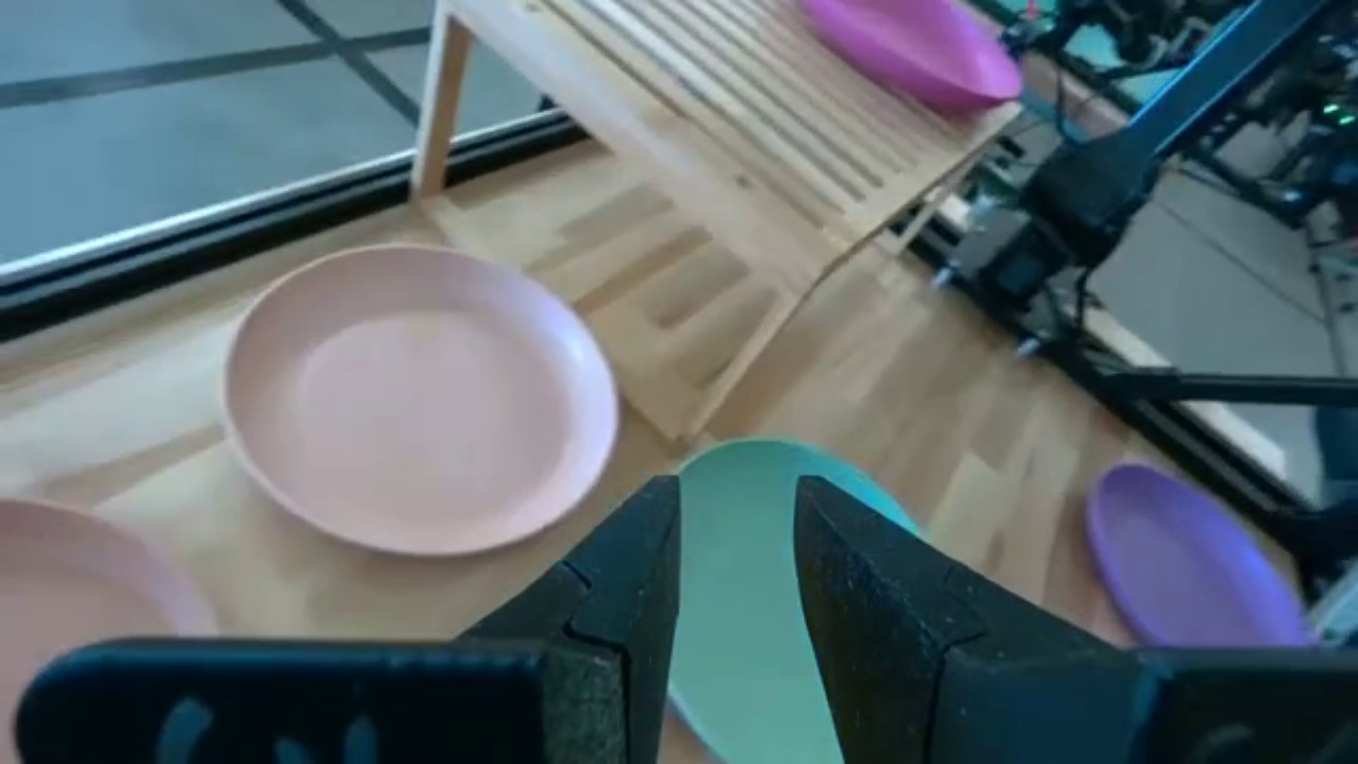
If the pink plate near (421, 395) swapped spots with whatever lies at the centre of the frame, would the pink plate near (421, 395) head left or right?
=> Right.
If you read the photo like a line of English text, does the pink plate near (421, 395) come before or after the middle?
=> Before.
